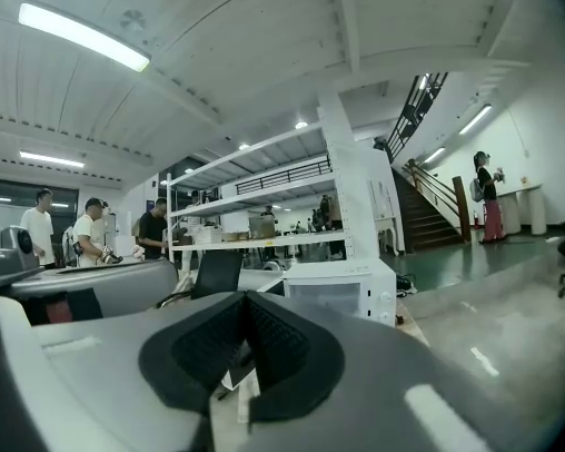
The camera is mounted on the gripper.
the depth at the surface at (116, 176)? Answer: about 9.6 feet
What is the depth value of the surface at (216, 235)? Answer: about 6.5 feet
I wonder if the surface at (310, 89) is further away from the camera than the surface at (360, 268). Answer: yes
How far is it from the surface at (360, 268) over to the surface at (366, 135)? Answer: about 25.3 feet
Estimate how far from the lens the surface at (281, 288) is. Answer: about 2.1 feet
